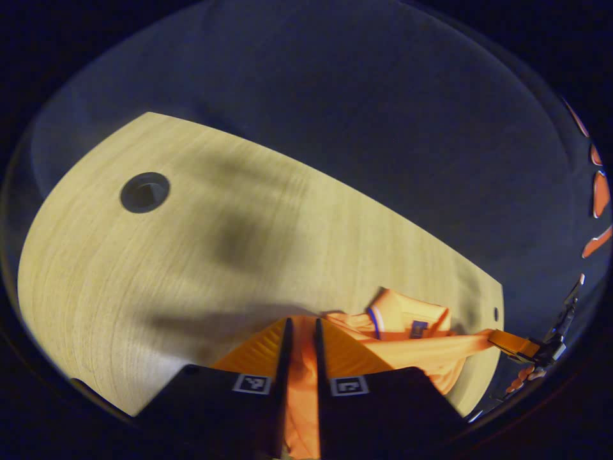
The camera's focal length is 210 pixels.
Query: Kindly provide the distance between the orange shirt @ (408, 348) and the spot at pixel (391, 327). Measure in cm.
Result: 3.8 cm
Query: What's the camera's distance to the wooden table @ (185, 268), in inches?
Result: 5.8 in
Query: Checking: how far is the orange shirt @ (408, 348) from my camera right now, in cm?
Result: 16.9 cm
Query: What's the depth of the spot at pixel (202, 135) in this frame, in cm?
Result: 23.1 cm
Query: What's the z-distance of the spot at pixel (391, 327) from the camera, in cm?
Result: 18.6 cm
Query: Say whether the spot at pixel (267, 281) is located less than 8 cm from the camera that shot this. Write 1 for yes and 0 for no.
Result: 0
